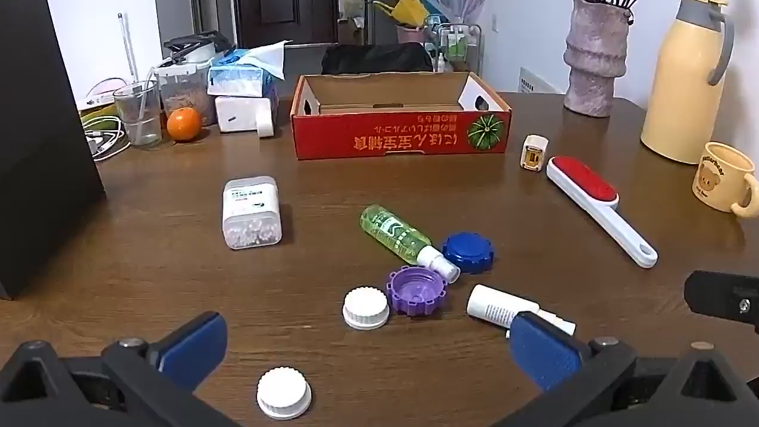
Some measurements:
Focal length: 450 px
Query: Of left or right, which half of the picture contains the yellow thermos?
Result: right
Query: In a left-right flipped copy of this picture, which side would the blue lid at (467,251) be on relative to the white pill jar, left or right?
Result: left
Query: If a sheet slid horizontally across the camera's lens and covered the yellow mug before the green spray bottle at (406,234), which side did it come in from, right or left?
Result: right
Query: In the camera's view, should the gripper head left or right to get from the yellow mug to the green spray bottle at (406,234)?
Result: left
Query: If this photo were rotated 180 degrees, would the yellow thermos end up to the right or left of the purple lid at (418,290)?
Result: left
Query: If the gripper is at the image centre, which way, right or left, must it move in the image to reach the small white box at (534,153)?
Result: right
